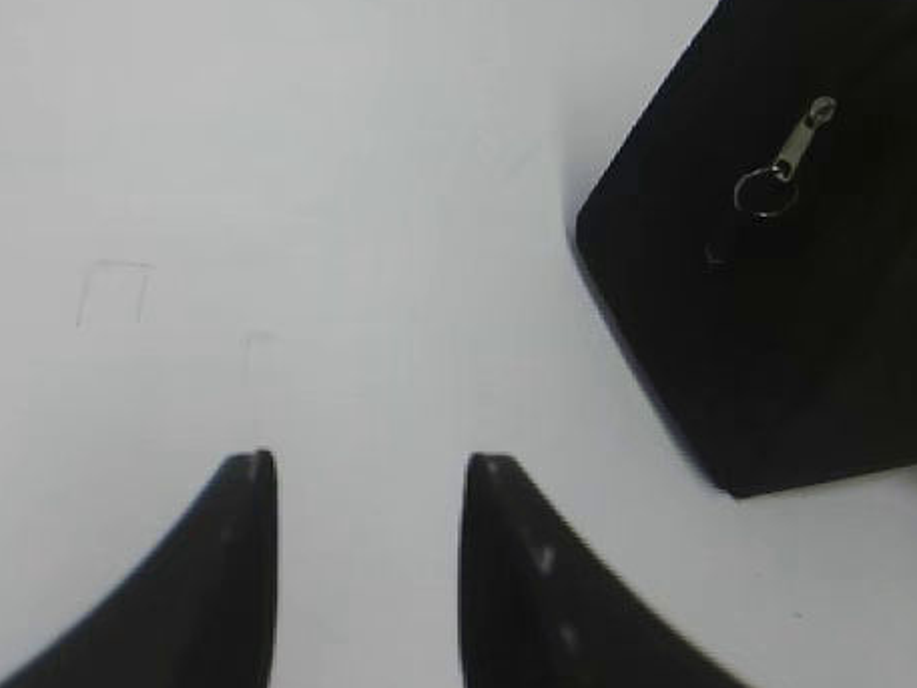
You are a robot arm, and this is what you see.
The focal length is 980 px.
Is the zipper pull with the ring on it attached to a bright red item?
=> No, the item is black.
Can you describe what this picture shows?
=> Two dark gripper fingers reach over a plain white surface, with a black item that has a metal zipper pull and ring lying at the upper right.
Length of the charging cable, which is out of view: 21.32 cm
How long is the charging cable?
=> 21.32 cm
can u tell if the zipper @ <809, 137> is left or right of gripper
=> right
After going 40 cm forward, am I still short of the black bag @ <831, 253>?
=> no
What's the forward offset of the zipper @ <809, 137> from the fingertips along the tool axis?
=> 24.7 cm
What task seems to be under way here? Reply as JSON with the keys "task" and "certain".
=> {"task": "possibly reaching for the black item with the zipper pull", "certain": false}
